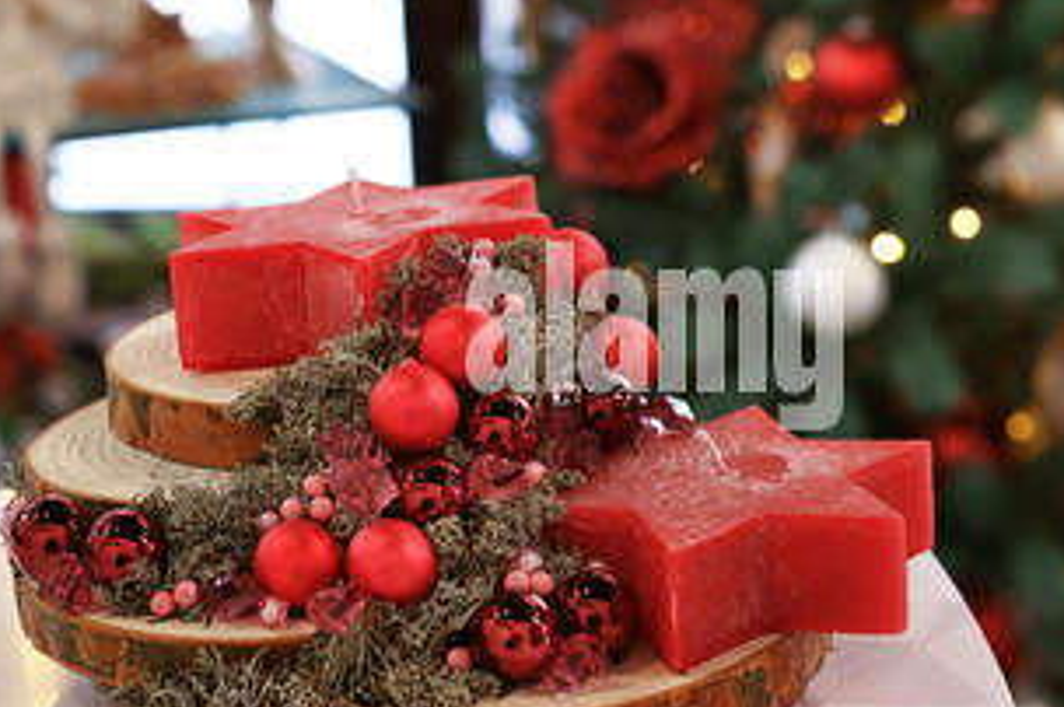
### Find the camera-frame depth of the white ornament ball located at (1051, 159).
Approximately 165 cm.

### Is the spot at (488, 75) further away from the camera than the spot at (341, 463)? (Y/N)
Y.

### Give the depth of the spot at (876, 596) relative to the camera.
Approximately 116 cm.

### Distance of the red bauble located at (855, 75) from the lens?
Approximately 166 cm.

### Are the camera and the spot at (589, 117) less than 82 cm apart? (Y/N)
N.

